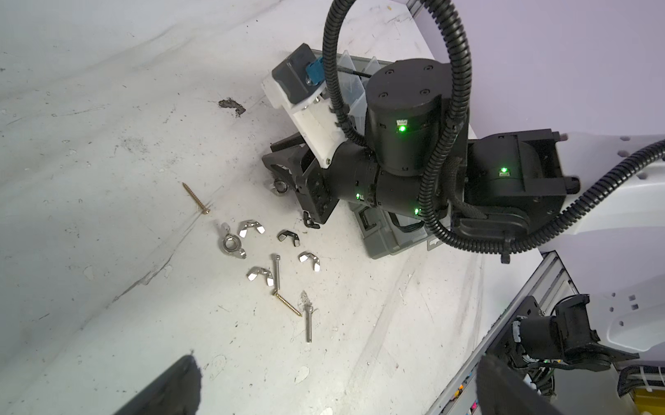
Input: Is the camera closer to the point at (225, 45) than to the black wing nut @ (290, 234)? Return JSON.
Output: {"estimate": false}
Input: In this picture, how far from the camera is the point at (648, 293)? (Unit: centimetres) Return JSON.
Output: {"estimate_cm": 32.0}
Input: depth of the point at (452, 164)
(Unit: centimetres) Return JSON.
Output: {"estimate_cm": 19.8}
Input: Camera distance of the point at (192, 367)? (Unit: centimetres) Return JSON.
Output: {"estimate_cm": 9.2}
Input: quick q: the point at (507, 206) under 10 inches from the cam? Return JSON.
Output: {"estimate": true}
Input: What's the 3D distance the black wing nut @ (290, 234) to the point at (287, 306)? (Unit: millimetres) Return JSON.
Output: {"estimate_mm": 77}
